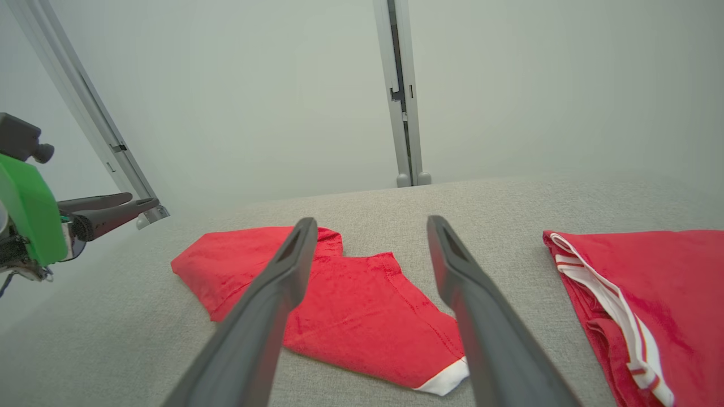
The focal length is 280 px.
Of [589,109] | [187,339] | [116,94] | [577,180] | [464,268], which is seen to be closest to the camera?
[464,268]

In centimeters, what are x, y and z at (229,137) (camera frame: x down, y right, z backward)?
(-21.9, -44.6, -94.1)

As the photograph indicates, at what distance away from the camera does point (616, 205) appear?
367mm

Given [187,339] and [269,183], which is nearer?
[187,339]

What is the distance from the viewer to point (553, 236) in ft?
0.917

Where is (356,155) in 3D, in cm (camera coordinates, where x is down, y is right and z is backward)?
(-15.2, -1.4, -90.1)

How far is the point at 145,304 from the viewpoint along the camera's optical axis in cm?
36.7

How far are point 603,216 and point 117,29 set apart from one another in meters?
1.278

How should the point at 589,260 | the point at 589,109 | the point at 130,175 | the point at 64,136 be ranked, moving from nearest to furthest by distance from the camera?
the point at 589,260, the point at 589,109, the point at 64,136, the point at 130,175

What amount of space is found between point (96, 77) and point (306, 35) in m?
0.751

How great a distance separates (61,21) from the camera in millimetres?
811

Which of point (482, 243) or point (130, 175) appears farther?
point (130, 175)

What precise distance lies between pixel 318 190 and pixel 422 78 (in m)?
0.485

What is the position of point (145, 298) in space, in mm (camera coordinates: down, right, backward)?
(134, -300, -378)

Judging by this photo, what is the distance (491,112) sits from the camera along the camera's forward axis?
2.507 feet

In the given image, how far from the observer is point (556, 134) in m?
0.759

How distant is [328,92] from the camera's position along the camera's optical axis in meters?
0.821

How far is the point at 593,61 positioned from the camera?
0.660 metres

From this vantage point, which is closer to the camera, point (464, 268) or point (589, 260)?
point (464, 268)

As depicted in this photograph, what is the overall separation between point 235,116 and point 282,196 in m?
0.310

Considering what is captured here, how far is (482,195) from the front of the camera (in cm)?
44.7

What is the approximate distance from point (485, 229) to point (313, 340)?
0.818 ft

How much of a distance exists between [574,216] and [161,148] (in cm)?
121.2
